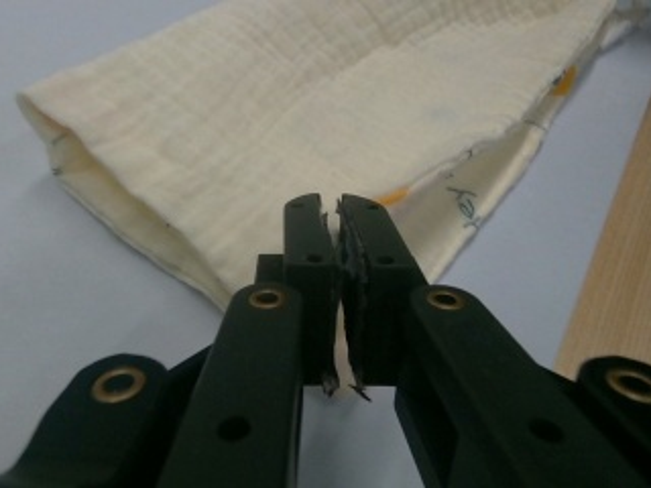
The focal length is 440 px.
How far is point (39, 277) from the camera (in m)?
0.13
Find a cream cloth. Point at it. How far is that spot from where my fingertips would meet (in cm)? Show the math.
Where the fingertips would meet: pixel (340, 252), depth ≈ 11.2 cm
Cream cloth: pixel (383, 100), depth ≈ 19.7 cm
Ahead = object depth - fingertip depth = 19.7 - 11.2 = 8.5 cm
Right of the fingertips ≈ 2.7 cm
Down from the fingertips ≈ -6.6 cm
Distance = sqrt(ahead^2 + right^2 + down^2) = sqrt(8.5^2 + 2.7^2 + (-6.6)^2) = 11.1 cm
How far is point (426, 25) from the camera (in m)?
0.23
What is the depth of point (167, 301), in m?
0.13
